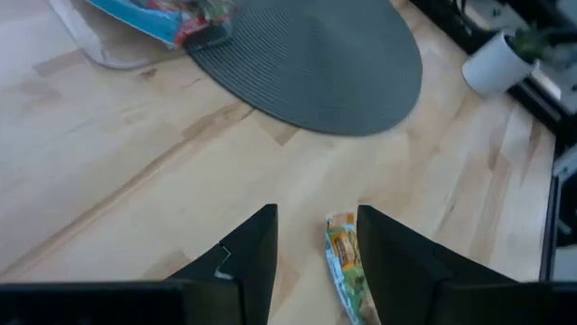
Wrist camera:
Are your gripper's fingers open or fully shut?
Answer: They are open, with a gap between them.
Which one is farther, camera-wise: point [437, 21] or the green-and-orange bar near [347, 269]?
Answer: It's point [437, 21].
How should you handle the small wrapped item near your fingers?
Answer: Grip it gently across its narrow width so you don't crush what's inside or tear the wrapper.
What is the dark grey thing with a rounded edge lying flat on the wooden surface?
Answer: A placemat
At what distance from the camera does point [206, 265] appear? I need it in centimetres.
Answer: 6.4 centimeters, roughly.
